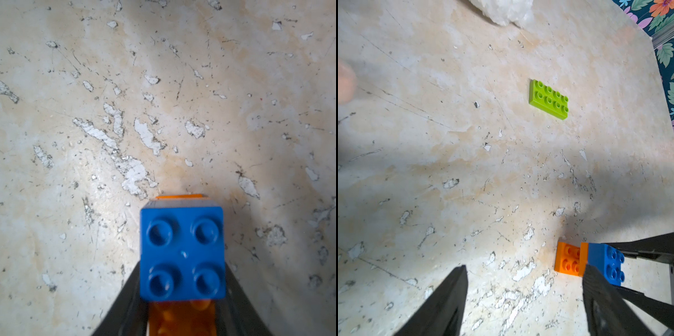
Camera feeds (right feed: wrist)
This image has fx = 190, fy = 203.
The gripper-frame move from the fingertips to the lime-green oblong brick at (549,99) is 0.030 m right, 0.052 m up and 0.210 m forward.
